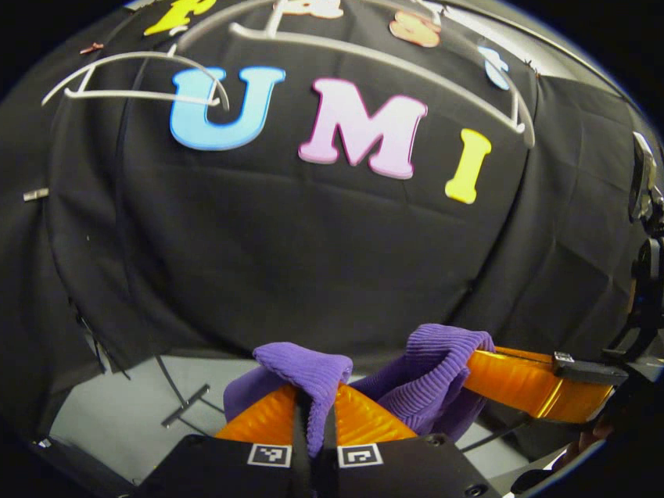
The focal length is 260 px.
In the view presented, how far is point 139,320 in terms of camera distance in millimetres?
741

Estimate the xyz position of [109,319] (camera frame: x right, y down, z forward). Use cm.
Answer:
(-90.3, 30.8, 67.3)

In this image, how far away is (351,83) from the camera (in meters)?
0.547

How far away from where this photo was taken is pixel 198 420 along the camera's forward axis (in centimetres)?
66.1

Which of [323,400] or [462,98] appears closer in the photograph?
[323,400]

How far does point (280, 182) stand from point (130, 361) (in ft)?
3.604

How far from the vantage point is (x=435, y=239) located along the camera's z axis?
2.749 feet

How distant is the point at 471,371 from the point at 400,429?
0.325 ft

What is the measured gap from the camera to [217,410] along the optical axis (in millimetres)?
723

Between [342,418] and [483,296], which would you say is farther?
[483,296]

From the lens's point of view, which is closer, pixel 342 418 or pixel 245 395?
pixel 342 418

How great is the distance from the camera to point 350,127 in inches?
24.20

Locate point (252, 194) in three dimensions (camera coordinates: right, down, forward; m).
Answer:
(-0.212, -0.170, 0.635)

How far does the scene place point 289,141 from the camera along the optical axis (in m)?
0.603

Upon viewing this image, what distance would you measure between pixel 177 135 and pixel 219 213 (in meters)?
0.295

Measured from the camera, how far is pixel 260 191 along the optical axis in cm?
63.7

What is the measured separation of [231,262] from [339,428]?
0.693 meters

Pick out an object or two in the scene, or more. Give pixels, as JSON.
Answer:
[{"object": "purple ribbed knit garment", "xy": [418, 376]}, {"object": "mount", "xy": [656, 267]}, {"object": "grey floor", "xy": [127, 416]}, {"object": "smaller white hanger", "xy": [136, 76]}]
